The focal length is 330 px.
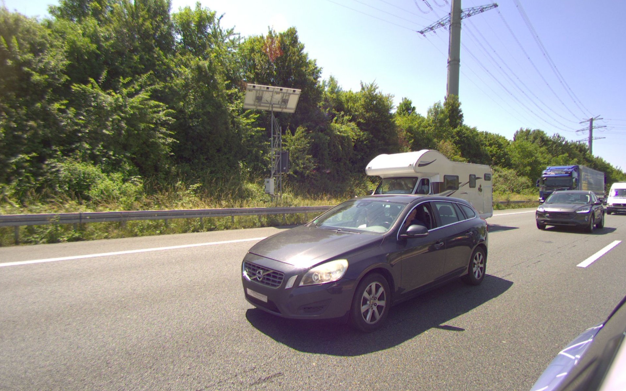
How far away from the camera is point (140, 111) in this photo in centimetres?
1520

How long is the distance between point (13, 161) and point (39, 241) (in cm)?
410

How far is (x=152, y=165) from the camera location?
50.7ft

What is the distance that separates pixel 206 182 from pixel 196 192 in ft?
4.14

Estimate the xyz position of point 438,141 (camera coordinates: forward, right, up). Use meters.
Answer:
(40.78, 15.64, 6.45)

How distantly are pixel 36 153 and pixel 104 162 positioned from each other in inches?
88.6

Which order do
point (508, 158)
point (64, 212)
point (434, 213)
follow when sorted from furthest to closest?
1. point (508, 158)
2. point (64, 212)
3. point (434, 213)

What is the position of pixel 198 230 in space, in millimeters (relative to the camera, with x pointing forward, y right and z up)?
(12161, -4315, -1242)

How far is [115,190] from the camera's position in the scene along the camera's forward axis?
12.4m

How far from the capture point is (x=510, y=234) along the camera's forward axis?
11652 millimetres

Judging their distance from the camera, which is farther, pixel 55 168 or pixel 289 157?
pixel 289 157

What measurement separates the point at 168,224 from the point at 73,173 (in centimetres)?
419

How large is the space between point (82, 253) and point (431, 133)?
3976 centimetres

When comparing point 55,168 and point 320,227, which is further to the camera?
point 55,168

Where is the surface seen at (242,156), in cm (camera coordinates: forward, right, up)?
(2004, -435, 235)

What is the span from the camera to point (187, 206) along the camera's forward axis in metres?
14.4

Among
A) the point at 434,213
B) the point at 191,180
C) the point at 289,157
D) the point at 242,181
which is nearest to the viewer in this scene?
the point at 434,213

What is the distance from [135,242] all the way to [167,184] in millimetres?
6629

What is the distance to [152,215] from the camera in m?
11.2

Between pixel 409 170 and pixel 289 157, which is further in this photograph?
pixel 289 157

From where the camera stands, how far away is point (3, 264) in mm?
6317

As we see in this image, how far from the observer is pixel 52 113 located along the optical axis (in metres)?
13.0

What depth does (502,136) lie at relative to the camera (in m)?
56.5
